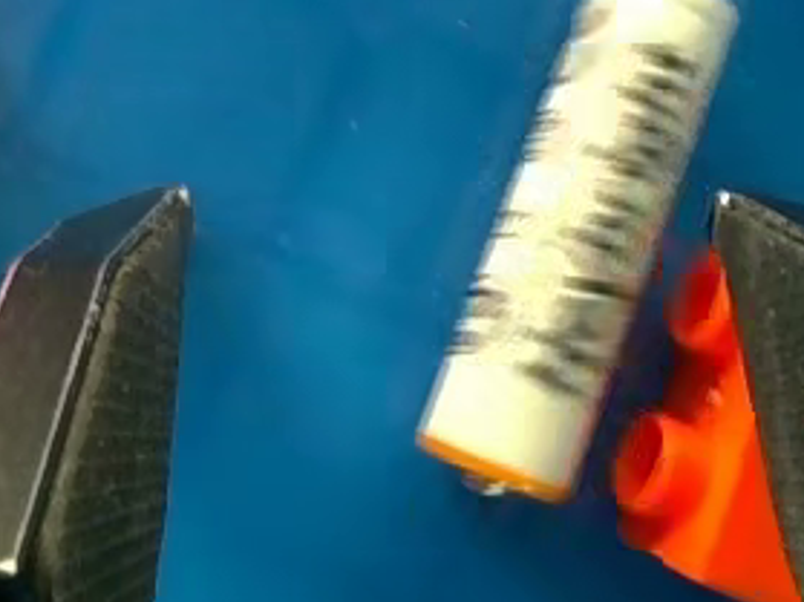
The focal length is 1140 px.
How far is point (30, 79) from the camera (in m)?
0.115
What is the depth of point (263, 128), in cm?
12.0
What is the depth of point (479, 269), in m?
0.122
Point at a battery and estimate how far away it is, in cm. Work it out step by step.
Position in the image: (520, 387)
Endpoints: (503, 202), (653, 255)
Size in pixels = √((653 − 503)² + (255 − 202)²) = 159 px
True size ≈ 1.6 cm
Distance from the camera = focal length × true size / size in pixels = 1140 × 1.6 / 159 = 11.5 cm
